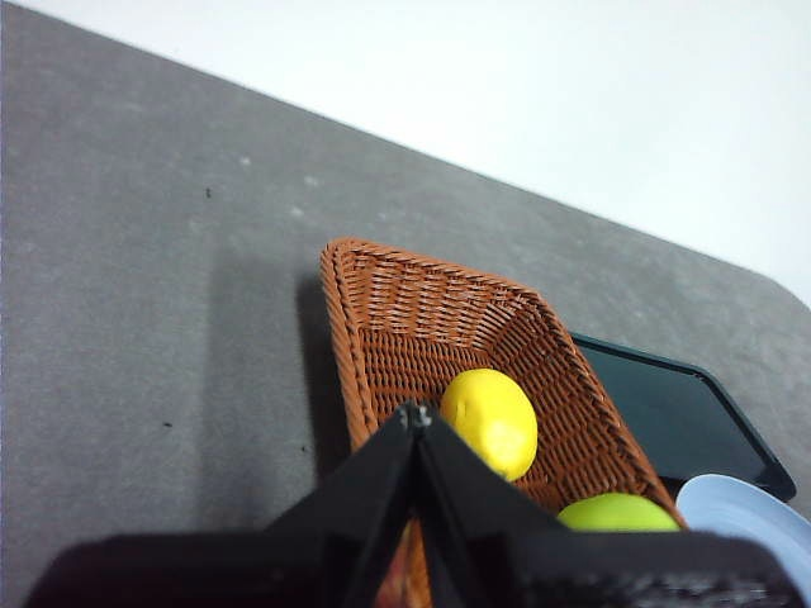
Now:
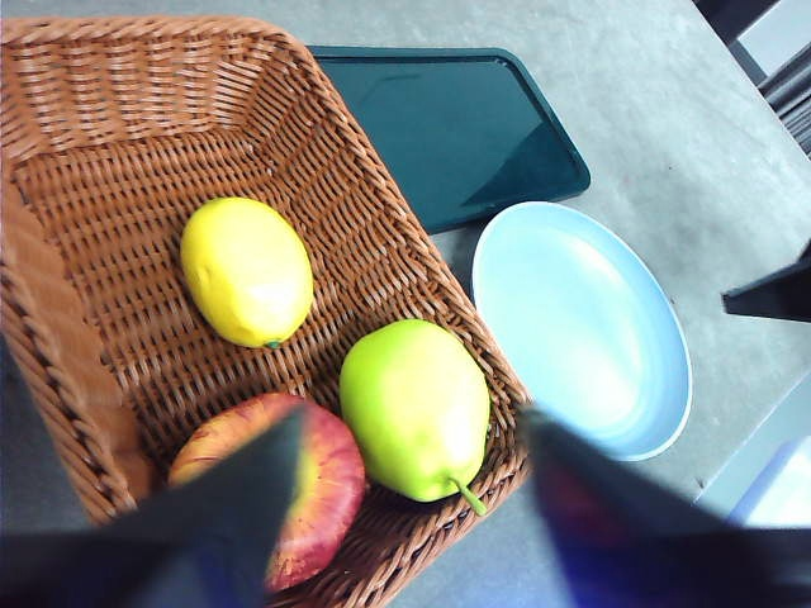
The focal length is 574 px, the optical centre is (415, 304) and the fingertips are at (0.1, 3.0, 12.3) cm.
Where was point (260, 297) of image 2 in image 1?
[500, 430]
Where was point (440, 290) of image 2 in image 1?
[648, 492]
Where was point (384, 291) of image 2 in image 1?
[592, 488]
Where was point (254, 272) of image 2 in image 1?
[500, 413]
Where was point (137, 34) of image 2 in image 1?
[446, 271]
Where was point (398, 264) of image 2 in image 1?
[608, 463]
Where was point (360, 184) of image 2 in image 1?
[580, 397]
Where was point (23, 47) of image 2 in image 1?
[384, 260]
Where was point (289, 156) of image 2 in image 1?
[522, 375]
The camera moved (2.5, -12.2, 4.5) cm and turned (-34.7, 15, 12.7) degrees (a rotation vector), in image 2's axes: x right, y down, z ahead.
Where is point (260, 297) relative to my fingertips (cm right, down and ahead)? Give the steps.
Match in image 1: (500, 430)
Lens distortion: small
With the camera's turn undone = (500, 430) rotated by (34.7, -15, -12.7) degrees = (331, 64)
Parallax in y = 64 - 297 = -233 px
Pixels from centre = 64 - 304 = -240 px
Depth = (focal length · move down - pixels from centre · move ahead) / parallax = (574 · (-12.2) - (-240) · 4.5) / (-233) = (-7002.8 - (-1080)) / (-233) = -5922.8 / (-233) = 25.4 cm
Right of the camera = (x - centre x) · depth / focal length = (260 - 415) · 25.4 / 574 = -6.9 cm
Down from the camera = (y - centre y) · depth / focal length = (297 - 304) · 25.4 / 574 = -0.3 cm
From the fingertips = (right, down, depth) - fingertips = (-6.9, -0.3, 25.4) - (0.1, 3.0, 12.3) = (-7.0, -3.3, 13.1) cm
Would closing now pinch that exact spot? no
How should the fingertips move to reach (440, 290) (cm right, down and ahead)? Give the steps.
Match in image 1: (648, 492)
Lens distortion: small
With the camera's turn undone = (648, 492) rotated by (34.7, -15, -12.7) degrees = (480, 96)
Parallax in y = 96 - 290 = -194 px
Pixels from centre = 96 - 304 = -208 px
Depth = (focal length · move down - pixels from centre · move ahead) / parallax = (574 · (-12.2) - (-208) · 4.5) / (-194) = (-7002.8 - (-936)) / (-194) = -6066.8 / (-194) = 31.3 cm
Right of the camera = (x - centre x) · depth / focal length = (440 - 415) · 31.3 / 574 = 1.4 cm
Down from the camera = (y - centre y) · depth / focal length = (290 - 304) · 31.3 / 574 = -0.8 cm
From the fingertips = (right, down, depth) - fingertips = (1.4, -0.8, 31.3) - (0.1, 3.0, 12.3) = (1.3, -3.8, 19.0) cm
Would closing now pinch that exact spot? no
